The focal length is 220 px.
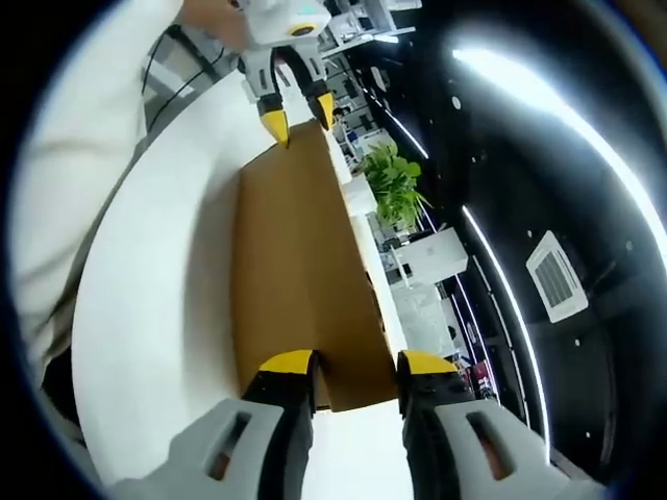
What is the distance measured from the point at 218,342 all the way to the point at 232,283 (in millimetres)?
60

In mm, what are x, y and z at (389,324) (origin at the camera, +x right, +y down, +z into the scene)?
(150, 274, 807)

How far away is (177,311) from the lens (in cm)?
12.1

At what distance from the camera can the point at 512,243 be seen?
275.0cm

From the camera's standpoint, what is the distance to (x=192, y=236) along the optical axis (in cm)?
15.9

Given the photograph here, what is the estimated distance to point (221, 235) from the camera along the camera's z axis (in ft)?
0.651

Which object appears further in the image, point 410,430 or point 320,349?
point 320,349

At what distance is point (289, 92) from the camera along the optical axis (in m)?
0.734

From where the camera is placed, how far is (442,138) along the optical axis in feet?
11.742

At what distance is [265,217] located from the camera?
19.3 cm

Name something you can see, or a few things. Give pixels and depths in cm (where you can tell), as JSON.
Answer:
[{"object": "potted green plant", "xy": [391, 182], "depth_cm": 77.1}, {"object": "table", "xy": [156, 313]}]

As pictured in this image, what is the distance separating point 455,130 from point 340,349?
3.982 meters

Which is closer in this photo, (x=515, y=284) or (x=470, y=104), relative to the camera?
(x=470, y=104)

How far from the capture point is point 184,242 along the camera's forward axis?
0.150 m

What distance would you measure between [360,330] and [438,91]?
13.460ft

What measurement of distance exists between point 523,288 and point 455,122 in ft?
9.581

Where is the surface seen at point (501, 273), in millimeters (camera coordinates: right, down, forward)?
(2758, 366, 3295)

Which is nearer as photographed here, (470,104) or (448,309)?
(470,104)
